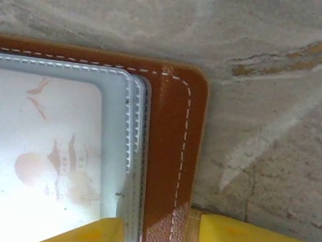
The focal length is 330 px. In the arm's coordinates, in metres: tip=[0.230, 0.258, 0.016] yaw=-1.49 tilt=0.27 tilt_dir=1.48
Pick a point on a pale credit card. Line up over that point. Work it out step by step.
Pale credit card: pixel (17, 149)
Where the gripper would land: (164, 231)
Offset right in the picture: about -0.038 m
Offset up in the picture: about 0.026 m
Picture right, in the arm's axes = (cos(yaw), sin(yaw)) = (cos(-1.49), sin(-1.49)) = (0.081, -0.997)
Picture up, in the arm's axes = (-sin(yaw), cos(yaw)) = (0.997, 0.081)
Move = offset right * picture right + offset up * picture up = -0.038 * (0.081, -0.997) + 0.026 * (0.997, 0.081) = (0.023, 0.040) m
New position = tip + move = (0.230, 0.258) + (0.023, 0.040) = (0.253, 0.298) m
Length of the move = sqrt(0.023^2 + 0.040^2) = 0.046 m
Already lined up (within 0.02 m)? 0.046 >= 0.02, so no
